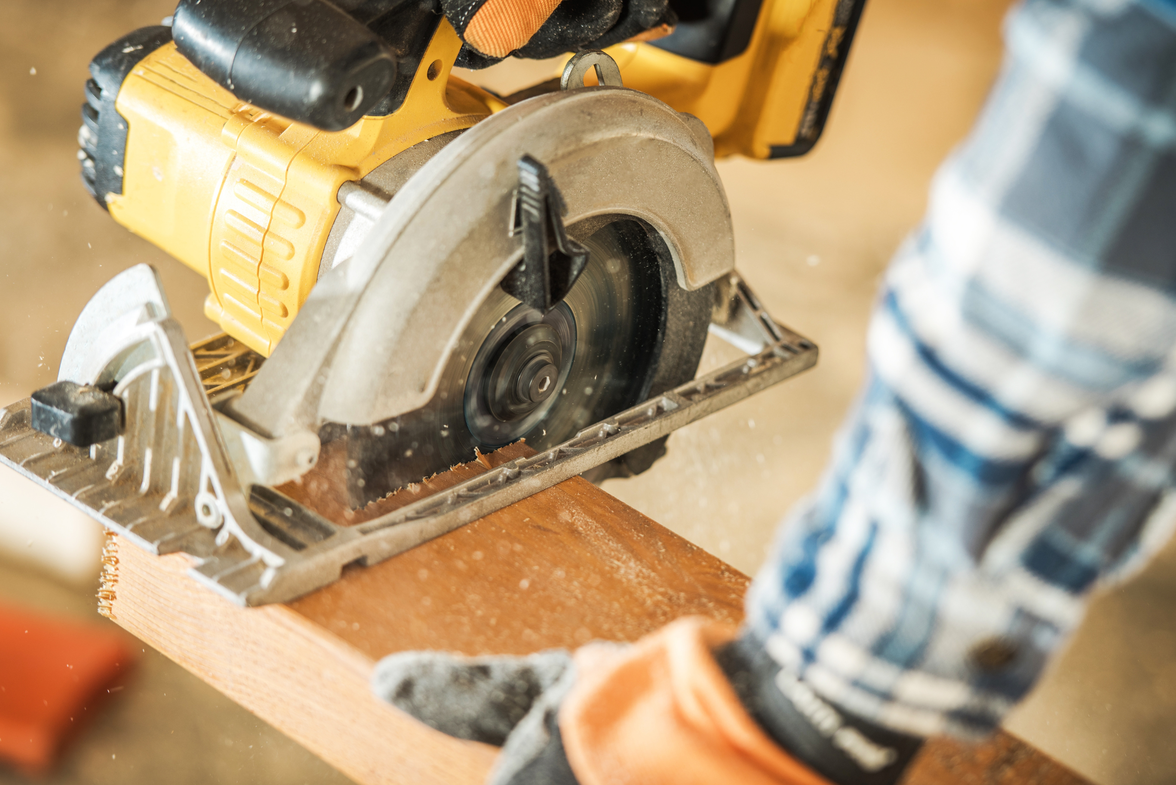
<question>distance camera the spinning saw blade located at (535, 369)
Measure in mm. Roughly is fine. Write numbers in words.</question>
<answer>Five hundred seventy-eight millimetres</answer>
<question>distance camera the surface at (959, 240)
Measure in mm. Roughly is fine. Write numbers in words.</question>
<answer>Three hundred fifty millimetres</answer>
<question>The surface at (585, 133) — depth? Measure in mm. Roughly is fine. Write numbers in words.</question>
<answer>Five hundred thirty-five millimetres</answer>
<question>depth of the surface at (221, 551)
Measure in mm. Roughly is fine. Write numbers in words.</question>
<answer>Four hundred ninety-six millimetres</answer>
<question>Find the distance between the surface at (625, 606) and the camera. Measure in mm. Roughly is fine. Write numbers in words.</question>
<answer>Five hundred thirteen millimetres</answer>
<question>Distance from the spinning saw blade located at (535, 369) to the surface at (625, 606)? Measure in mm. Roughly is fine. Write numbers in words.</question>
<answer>One hundred eight millimetres</answer>
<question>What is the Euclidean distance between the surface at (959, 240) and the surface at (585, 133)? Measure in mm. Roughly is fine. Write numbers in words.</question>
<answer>Two hundred eleven millimetres</answer>
